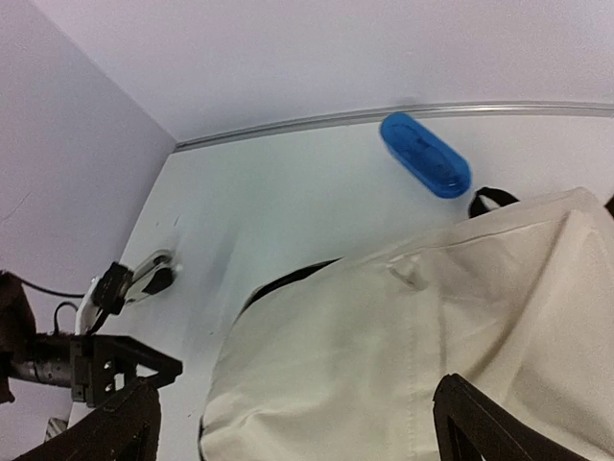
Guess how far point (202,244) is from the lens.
It's about 21.9 inches away.
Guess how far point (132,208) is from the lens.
It's about 28.1 inches away.
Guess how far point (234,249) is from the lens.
It's about 20.3 inches away.
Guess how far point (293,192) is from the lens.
It's about 20.2 inches away.
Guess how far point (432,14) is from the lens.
It's about 13.8 inches away.
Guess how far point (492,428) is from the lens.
It's about 2.4 inches away.
